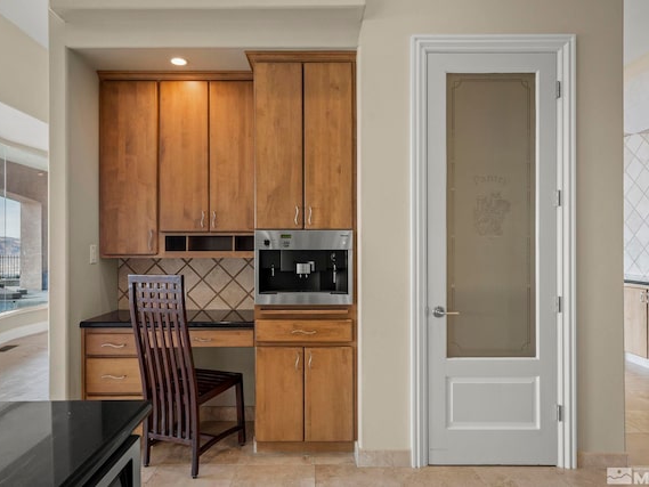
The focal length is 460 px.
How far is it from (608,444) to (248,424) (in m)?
2.34

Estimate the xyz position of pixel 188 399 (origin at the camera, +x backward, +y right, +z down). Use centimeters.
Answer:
(-264, -79, 91)

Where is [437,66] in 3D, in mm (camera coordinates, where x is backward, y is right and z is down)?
(-2738, 670, -1052)

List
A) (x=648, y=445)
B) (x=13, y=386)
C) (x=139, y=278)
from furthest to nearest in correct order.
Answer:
1. (x=13, y=386)
2. (x=648, y=445)
3. (x=139, y=278)

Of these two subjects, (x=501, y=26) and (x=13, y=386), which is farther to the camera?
(x=13, y=386)

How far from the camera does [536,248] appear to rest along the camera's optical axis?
275cm

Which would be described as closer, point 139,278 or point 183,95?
point 139,278

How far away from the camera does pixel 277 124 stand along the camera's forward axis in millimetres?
2907

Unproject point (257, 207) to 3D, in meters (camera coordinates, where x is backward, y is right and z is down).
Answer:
(-2.90, -0.43, -0.23)

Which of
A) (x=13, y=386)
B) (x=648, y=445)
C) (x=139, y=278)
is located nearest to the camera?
(x=139, y=278)

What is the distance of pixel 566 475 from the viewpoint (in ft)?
8.73

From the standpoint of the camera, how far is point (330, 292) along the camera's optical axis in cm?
294

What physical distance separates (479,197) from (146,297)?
2.05 metres

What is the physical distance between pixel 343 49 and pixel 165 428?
2548 mm

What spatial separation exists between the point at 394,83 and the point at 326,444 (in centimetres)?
226

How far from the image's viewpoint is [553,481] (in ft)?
8.47

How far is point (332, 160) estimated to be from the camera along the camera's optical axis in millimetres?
2913

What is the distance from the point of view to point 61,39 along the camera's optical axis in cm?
278

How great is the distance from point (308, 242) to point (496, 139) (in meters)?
1.30

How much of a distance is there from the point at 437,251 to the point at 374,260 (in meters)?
0.37

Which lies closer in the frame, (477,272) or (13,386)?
(477,272)

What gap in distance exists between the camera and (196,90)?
3232 millimetres

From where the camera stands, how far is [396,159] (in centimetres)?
275
